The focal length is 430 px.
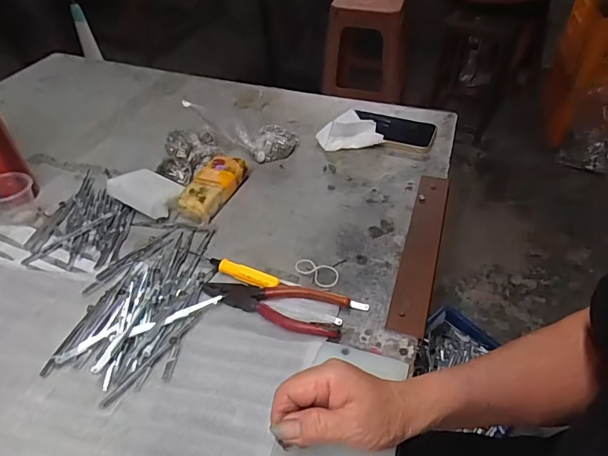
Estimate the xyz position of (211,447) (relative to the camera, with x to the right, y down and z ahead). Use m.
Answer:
(-0.072, 0.172, 0.349)

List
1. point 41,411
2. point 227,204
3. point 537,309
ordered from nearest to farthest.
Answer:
point 41,411 < point 227,204 < point 537,309

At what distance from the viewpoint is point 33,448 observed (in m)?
0.359

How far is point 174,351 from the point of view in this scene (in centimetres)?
40.9

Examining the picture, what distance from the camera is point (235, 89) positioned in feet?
2.507

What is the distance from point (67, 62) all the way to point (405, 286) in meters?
0.738

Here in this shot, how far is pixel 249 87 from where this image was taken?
2.536 feet

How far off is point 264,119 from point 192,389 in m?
0.449

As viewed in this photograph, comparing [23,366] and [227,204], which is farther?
[227,204]

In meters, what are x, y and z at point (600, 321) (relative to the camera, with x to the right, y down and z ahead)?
(0.240, 0.076, 0.333)

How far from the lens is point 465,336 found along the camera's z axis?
3.392ft

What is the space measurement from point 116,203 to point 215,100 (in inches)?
10.37

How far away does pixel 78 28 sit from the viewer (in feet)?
5.619

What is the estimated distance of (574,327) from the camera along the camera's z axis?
34.0 cm

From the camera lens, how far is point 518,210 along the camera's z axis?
4.609ft

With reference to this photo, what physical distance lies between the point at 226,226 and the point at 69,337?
196 mm

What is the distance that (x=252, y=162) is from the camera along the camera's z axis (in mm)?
622

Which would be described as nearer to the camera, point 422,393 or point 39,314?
point 422,393

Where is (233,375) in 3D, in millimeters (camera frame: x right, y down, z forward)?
(-62, 130, 390)

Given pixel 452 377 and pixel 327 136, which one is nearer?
pixel 452 377

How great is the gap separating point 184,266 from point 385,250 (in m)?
0.227

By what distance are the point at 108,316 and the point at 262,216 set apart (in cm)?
20.2

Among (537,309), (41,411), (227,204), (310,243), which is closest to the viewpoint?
(41,411)
